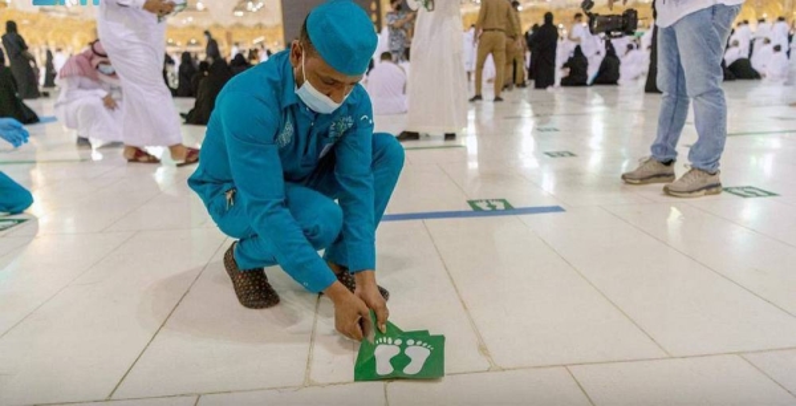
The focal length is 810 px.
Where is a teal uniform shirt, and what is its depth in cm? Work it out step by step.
Pixel: (289, 154)
Edges: (236, 77), (356, 271)
Span in the image = √((356 − 236)² + (271 − 77)²) = 228 px
Real span ≈ 62.7 cm
Depth = focal length × real span / span in the image = 810 × 62.7 / 228 = 222.8 cm
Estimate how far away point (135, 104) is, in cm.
497.1
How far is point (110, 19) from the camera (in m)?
4.749
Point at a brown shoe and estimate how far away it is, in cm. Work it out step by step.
Pixel: (250, 284)
Edges: (224, 254), (269, 307)
Span in the image = √((269 − 224)² + (307 − 254)²) = 70 px
Real span ≈ 21.8 cm
Depth = focal length × real span / span in the image = 810 × 21.8 / 70 = 252.3 cm
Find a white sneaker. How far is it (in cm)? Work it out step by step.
Pixel: (695, 185)
Edges: (663, 190), (721, 181)
Span in the image = √((721 − 663)² + (190 − 181)²) = 59 px
Real span ≈ 26.5 cm
Depth = focal length × real span / span in the image = 810 × 26.5 / 59 = 363.8 cm
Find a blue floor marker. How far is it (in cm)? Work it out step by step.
Pixel: (471, 214)
Edges: (382, 218), (564, 210)
Span in the image = √((564 − 382)² + (218 − 210)²) = 182 px
Real span ≈ 79.0 cm
Depth = focal length × real span / span in the image = 810 × 79.0 / 182 = 351.6 cm
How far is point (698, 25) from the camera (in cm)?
353.4
